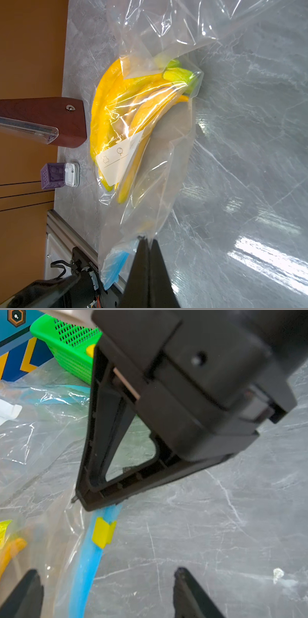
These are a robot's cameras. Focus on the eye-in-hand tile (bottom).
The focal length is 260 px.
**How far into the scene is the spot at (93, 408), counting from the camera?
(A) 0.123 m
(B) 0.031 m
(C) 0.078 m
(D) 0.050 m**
A

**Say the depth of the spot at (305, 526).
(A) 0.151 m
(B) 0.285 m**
B

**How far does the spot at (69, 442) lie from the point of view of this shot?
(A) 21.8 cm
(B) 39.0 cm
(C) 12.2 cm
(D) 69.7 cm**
B

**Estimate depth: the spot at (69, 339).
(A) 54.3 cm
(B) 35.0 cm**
A

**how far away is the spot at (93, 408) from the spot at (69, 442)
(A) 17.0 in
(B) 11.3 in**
B

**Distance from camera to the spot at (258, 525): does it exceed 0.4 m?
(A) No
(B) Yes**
A

